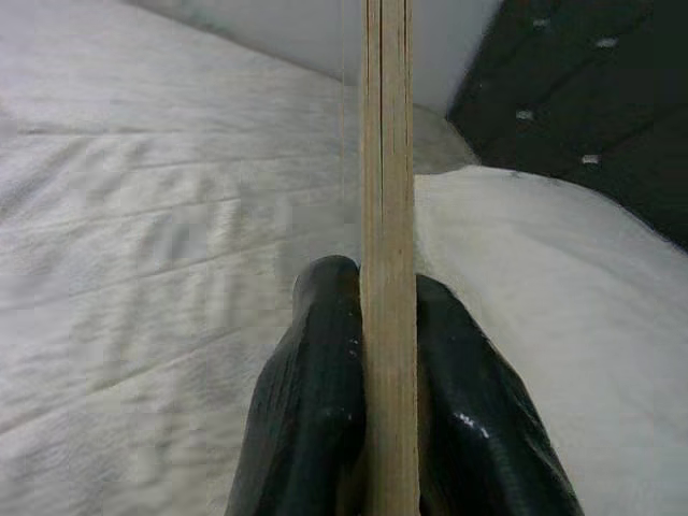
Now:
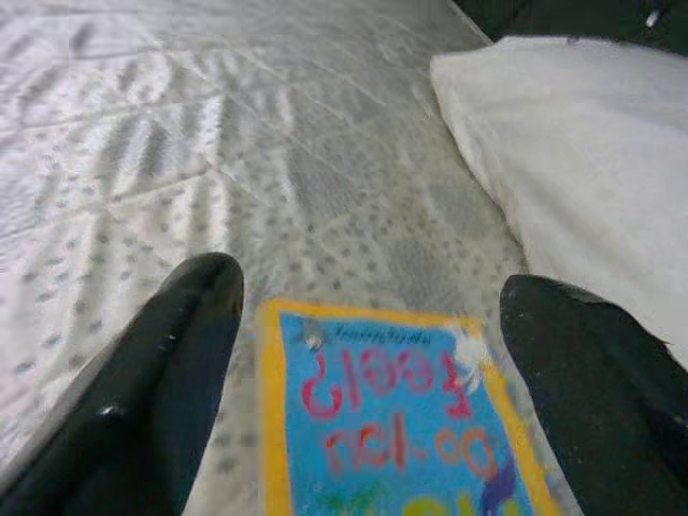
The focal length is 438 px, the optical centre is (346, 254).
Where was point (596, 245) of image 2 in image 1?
[497, 337]
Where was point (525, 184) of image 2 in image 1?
[459, 285]
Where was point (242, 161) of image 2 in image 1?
[241, 252]
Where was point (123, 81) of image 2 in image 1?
[163, 187]
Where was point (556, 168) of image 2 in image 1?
[480, 275]
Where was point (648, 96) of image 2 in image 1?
[553, 226]
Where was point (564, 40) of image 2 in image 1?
[510, 172]
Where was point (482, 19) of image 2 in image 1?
[470, 139]
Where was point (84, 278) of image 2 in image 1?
[116, 328]
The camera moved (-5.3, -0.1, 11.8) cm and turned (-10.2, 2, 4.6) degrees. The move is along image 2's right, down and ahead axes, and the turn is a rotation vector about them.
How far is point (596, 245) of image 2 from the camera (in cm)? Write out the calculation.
Same point in image 1: (497, 337)
Lens distortion: small
With the camera's turn undone = (497, 337) rotated by (10.2, -2, -4.6) degrees = (481, 246)
Shift in x = 481 − 596 = -115 px
Pixels from centre = 481 − 346 = 135 px
Depth = (focal length × move right − pixels from centre × move ahead) / shift = (438 × (-5.3) − 135 × 11.8) / (-115) = (-2321.4 − 1593) / (-115) = -3914.4 / (-115) = 34.0 cm
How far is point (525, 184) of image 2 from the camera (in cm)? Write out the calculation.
Same point in image 1: (459, 285)
Lens distortion: small
With the camera's turn undone = (459, 285) rotated by (10.2, -2, -4.6) degrees = (442, 198)
Shift in x = 442 − 525 = -83 px
Pixels from centre = 442 − 346 = 96 px
Depth = (focal length × move right − pixels from centre × move ahead) / shift = (438 × (-5.3) − 96 × 11.8) / (-83) = (-2321.4 − 1132.8) / (-83) = -3454.2 / (-83) = 41.6 cm
